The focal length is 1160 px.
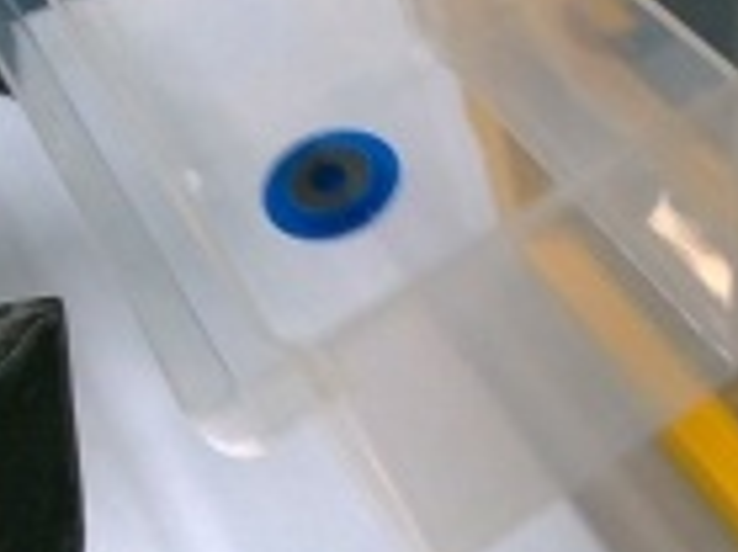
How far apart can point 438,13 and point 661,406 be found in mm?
95

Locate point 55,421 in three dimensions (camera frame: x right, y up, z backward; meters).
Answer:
(-0.022, -0.011, -0.088)

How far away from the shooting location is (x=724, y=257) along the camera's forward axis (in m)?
0.172

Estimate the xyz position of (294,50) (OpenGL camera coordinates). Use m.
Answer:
(-0.015, 0.048, -0.247)

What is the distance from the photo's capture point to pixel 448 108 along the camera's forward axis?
250 millimetres

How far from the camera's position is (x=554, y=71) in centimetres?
20.2

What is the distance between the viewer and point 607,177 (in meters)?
0.140

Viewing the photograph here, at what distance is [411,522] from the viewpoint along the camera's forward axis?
17.6 cm

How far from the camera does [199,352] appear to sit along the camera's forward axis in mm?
140

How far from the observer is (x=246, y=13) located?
23.7 cm

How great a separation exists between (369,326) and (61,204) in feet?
1.053

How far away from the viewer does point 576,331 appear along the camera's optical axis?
16.1cm

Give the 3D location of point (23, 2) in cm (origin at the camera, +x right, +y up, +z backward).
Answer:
(-5.2, 4.2, -18.5)

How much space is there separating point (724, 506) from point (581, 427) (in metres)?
0.135

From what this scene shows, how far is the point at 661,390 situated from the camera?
189 mm

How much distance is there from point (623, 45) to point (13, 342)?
11.6cm

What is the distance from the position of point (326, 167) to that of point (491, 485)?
0.089 metres
